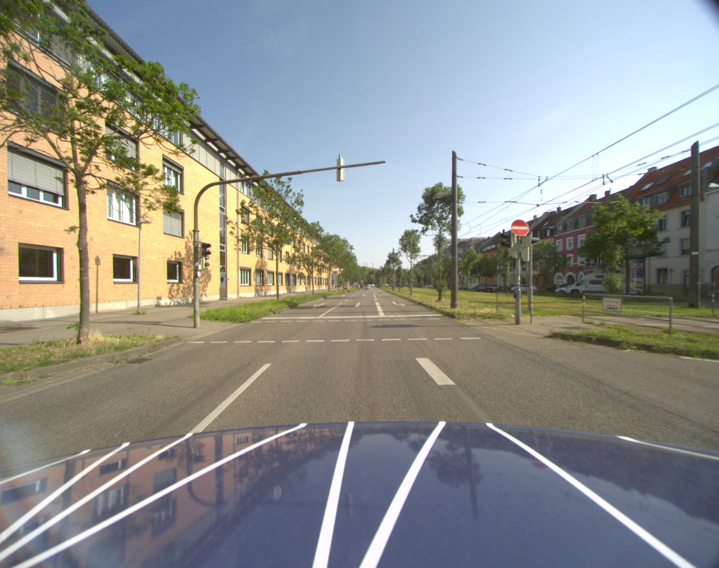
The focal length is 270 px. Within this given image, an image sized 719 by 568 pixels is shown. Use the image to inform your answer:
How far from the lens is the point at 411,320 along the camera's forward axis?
11.7 m

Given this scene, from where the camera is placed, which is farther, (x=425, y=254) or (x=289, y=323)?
(x=425, y=254)

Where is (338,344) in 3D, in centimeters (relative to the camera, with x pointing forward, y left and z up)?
(742, 60, -169)

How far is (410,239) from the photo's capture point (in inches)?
1248

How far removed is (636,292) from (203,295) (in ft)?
132

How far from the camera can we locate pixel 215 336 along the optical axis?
9.12m

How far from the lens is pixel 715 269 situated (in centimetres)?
3064

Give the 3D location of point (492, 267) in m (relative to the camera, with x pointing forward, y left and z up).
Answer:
(57.58, -27.69, 3.43)

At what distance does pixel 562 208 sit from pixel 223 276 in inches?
2737

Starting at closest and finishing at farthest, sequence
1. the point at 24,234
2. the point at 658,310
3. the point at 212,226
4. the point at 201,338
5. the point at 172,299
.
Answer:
the point at 201,338
the point at 24,234
the point at 658,310
the point at 172,299
the point at 212,226

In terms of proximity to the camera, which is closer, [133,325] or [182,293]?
[133,325]

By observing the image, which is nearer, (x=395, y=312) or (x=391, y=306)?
(x=395, y=312)

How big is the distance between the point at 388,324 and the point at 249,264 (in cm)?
2329

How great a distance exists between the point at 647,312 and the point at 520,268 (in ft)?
201

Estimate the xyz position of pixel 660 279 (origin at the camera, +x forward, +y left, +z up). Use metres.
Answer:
(35.80, -38.48, 0.54)

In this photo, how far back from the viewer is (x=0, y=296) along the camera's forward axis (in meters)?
9.38

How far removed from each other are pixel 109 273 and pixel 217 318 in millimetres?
6968

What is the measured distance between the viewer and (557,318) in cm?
1114

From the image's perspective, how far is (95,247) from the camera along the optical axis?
1279 cm

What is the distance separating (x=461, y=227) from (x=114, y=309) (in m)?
21.1

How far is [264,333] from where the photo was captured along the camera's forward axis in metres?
9.67

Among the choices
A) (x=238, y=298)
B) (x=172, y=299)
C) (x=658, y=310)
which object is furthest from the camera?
(x=238, y=298)

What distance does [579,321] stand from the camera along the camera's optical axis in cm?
1026
